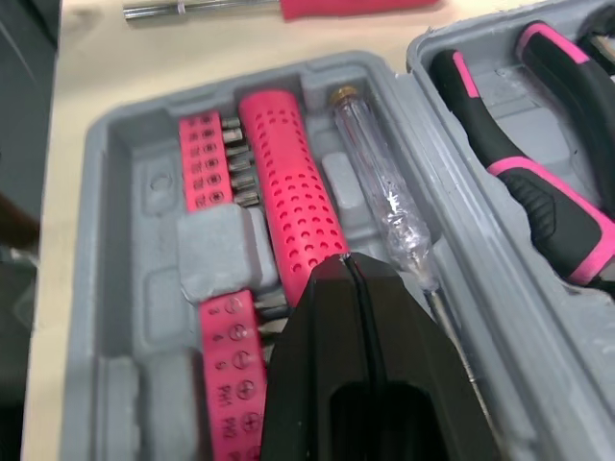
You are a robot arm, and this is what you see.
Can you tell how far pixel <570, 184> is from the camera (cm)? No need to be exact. about 13 cm
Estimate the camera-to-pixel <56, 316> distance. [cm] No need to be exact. about 13 cm
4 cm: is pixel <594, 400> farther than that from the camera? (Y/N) Y
